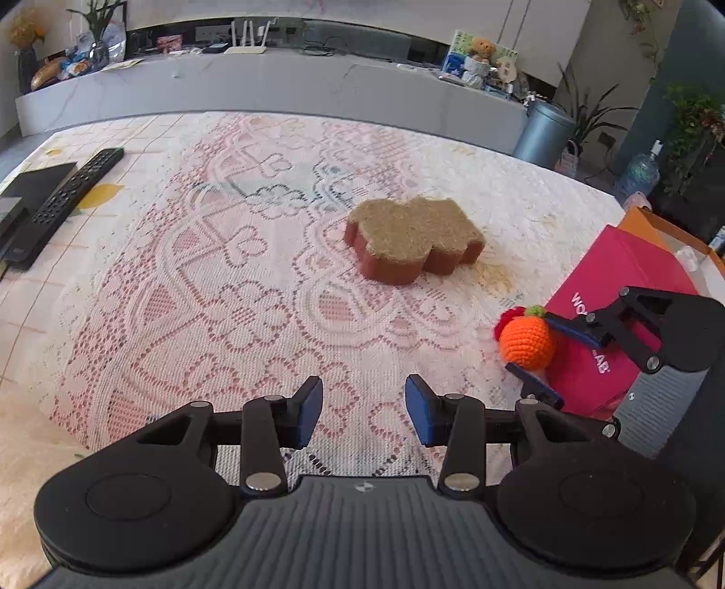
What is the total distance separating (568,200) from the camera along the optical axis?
488mm

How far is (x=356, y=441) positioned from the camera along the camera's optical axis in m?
0.190

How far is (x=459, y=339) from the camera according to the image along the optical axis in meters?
0.253

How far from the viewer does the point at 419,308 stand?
0.264m

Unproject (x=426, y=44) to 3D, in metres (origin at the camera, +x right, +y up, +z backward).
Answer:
(0.335, 1.397, -1.416)

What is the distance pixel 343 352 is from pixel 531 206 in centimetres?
36.4

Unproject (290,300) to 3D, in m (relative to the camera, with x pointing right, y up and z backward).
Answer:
(-0.054, 0.002, -0.244)

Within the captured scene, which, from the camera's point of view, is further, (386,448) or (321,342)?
(321,342)

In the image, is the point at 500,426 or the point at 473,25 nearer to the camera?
the point at 500,426

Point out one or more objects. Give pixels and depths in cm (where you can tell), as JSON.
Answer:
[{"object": "orange box", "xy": [657, 222]}, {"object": "brown cloud-shaped sponge", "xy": [413, 236], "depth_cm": 27.1}, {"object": "pink-red box", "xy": [612, 290], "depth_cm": 18.6}, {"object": "black remote", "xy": [68, 195]}]

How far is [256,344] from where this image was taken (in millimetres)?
218

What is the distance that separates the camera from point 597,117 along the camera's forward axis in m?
1.473

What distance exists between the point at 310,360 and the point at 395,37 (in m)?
1.870

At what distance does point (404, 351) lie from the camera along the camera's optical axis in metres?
0.236

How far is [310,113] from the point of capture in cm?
148.9

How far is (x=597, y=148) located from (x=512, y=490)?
268.3cm

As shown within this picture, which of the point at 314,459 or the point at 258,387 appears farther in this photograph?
the point at 258,387

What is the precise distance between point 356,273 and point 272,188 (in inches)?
5.69
